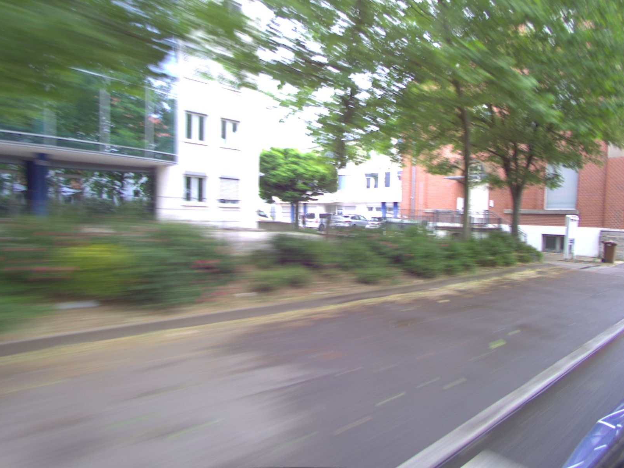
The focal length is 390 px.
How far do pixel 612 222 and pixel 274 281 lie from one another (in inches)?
739

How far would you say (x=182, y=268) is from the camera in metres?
5.89

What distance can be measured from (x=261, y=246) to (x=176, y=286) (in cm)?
292

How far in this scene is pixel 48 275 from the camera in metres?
4.45

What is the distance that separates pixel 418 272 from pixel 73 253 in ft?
23.2

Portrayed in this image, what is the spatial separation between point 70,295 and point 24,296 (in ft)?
1.84

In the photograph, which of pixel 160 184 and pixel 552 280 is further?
pixel 160 184

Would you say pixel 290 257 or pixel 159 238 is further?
pixel 290 257

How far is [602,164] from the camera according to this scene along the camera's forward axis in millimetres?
15449

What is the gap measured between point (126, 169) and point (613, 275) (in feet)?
68.8

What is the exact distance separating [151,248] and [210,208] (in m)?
16.1

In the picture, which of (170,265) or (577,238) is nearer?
(170,265)

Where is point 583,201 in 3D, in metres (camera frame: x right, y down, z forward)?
(13.13, -1.54, 19.14)

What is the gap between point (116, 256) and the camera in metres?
4.71

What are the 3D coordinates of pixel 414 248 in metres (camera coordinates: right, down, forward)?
(2.56, 0.34, 9.76)

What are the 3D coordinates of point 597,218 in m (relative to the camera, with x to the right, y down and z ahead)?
(13.49, -0.71, 18.77)

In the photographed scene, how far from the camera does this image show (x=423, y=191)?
83.9 ft

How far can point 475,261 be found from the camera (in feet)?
35.8

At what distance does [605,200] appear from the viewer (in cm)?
1850

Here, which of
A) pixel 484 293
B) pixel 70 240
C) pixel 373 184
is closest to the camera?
pixel 70 240

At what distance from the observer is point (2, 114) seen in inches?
281

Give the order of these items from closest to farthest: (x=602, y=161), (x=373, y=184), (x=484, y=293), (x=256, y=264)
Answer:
(x=256, y=264)
(x=484, y=293)
(x=602, y=161)
(x=373, y=184)

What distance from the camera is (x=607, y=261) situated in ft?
54.2
